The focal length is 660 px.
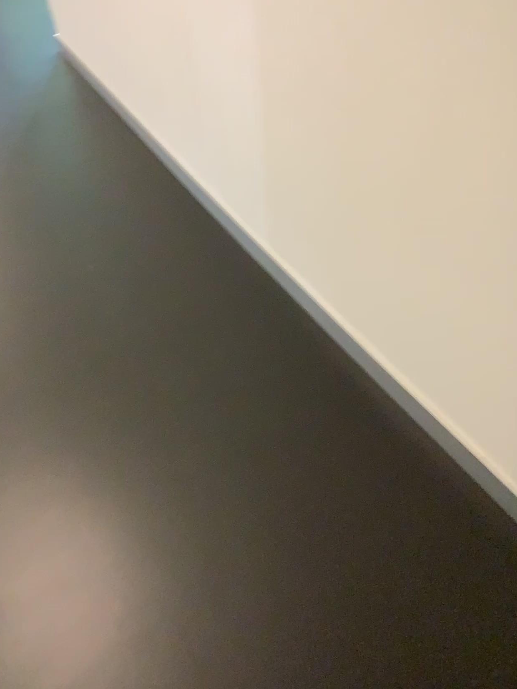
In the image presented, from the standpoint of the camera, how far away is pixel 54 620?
4.48ft

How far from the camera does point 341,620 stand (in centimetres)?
132

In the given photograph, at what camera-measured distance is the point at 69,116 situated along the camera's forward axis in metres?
3.00

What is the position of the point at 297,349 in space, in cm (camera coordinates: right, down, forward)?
(11, 1, 185)

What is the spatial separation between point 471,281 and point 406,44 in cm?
43

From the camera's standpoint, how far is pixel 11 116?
305 cm

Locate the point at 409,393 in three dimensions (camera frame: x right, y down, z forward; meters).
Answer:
(0.37, 0.12, 1.61)

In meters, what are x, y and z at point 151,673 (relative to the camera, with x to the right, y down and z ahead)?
(-0.21, 0.63, 1.28)

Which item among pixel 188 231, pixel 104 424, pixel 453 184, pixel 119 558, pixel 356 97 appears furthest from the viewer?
pixel 188 231

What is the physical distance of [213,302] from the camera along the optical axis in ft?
6.61

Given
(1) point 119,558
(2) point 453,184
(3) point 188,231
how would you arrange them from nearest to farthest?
(2) point 453,184
(1) point 119,558
(3) point 188,231

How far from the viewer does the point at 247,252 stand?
2167 mm

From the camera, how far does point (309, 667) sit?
49.9 inches

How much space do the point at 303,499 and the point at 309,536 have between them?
0.31ft

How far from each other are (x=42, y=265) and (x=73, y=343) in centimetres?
43

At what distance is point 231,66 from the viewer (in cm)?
175

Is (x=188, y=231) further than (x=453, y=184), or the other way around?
(x=188, y=231)

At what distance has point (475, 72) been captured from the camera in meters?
1.01

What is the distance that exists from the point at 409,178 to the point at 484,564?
0.80 metres

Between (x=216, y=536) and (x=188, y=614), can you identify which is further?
(x=216, y=536)

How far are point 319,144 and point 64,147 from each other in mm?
1655

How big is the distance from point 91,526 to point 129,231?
116 centimetres

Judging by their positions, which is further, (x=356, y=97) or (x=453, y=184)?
(x=356, y=97)
